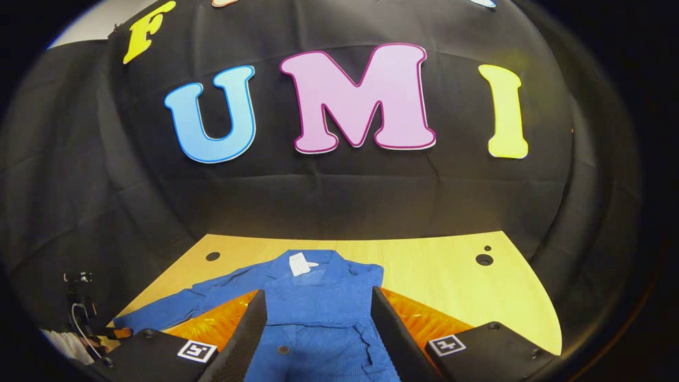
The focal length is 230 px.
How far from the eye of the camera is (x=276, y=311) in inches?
15.96

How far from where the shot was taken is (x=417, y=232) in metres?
0.665

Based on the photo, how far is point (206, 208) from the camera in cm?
72.1

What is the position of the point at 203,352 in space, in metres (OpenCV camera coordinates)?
(-0.051, 0.073, 0.051)

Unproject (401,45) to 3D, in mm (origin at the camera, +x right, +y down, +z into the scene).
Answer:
(163, -393, 398)

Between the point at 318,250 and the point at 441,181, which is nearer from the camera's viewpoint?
the point at 441,181

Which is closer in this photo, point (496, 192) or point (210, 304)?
point (210, 304)

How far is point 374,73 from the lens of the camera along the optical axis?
44.6 centimetres

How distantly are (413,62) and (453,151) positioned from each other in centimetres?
26.9

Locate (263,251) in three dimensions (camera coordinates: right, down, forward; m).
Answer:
(-0.250, 0.228, 0.678)

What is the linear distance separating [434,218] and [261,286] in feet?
1.790

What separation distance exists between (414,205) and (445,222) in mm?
134

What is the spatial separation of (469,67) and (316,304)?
74.8 centimetres

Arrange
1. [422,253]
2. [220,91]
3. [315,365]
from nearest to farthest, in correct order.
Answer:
1. [315,365]
2. [220,91]
3. [422,253]

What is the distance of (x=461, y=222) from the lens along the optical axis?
2.052 feet

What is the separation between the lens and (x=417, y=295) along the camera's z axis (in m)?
0.437

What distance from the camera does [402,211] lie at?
63.1 cm

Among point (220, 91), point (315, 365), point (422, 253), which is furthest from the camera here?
point (422, 253)

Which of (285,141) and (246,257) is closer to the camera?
(285,141)

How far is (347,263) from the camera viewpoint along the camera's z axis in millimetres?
572

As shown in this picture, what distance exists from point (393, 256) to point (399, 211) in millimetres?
151

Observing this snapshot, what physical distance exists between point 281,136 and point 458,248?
2.108 feet

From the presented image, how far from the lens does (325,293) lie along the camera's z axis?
0.460 meters
